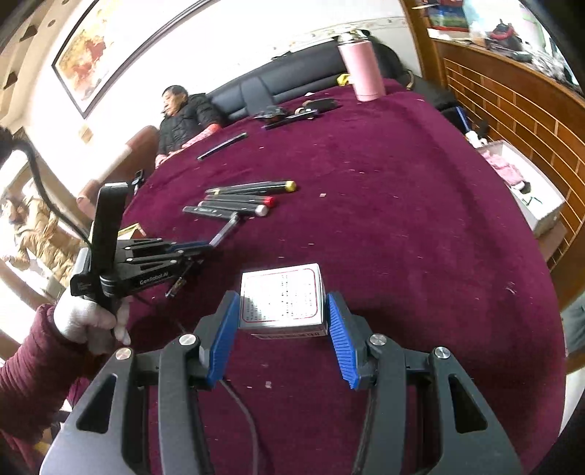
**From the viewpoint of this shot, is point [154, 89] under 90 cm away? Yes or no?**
no

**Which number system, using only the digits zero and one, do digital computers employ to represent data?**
The binary system

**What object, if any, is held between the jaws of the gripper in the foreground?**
The gripper is holding a small white box with printed text on it.

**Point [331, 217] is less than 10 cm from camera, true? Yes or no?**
no

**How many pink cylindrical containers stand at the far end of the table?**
One container

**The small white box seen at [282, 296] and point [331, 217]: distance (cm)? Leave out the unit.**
14.6

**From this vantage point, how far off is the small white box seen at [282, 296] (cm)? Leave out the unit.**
11.5

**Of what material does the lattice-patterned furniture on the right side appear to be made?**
It appears to be made of brown wood.

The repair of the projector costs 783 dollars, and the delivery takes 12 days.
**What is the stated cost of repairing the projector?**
783 dollars

